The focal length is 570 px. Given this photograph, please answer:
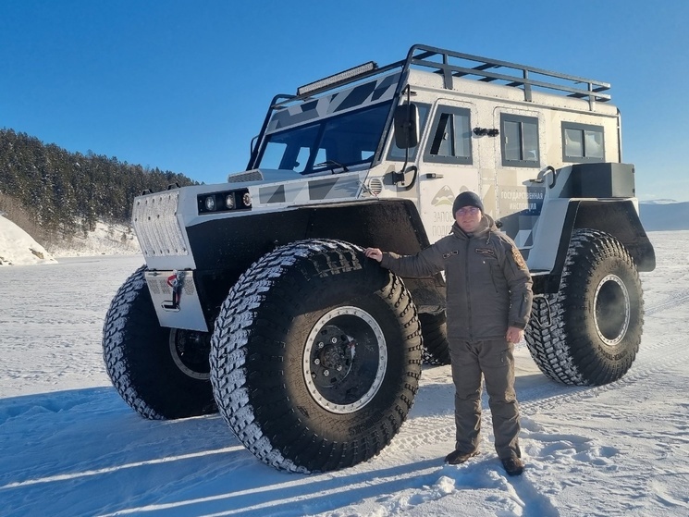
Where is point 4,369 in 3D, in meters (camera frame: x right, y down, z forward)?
(-3.98, 1.30, 6.68)

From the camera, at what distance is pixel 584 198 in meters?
5.53

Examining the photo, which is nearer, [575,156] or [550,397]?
[550,397]

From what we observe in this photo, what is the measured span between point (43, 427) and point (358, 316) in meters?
2.82

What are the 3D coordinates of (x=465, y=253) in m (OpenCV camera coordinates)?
(0.75, -0.03, 3.53)

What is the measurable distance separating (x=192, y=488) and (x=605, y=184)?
4610 millimetres

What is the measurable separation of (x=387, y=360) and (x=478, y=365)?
57cm

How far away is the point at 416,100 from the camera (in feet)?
14.6

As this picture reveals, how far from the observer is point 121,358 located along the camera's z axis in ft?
14.3

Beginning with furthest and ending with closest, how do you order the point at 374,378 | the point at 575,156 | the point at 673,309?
the point at 673,309 > the point at 575,156 > the point at 374,378

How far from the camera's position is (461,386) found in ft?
11.8

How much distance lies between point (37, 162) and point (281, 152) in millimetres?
69483

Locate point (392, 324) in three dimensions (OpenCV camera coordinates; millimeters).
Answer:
(314, 429, 3724)

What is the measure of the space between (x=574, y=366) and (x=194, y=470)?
3335 mm

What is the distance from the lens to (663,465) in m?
3.18

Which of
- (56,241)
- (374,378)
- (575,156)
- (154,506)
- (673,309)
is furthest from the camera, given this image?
(56,241)

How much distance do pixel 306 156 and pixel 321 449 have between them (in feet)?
8.77

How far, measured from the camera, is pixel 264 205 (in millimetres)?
3616

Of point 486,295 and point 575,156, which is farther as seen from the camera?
point 575,156

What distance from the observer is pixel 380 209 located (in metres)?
4.35

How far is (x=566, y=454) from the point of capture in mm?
3446

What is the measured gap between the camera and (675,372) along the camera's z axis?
540 centimetres
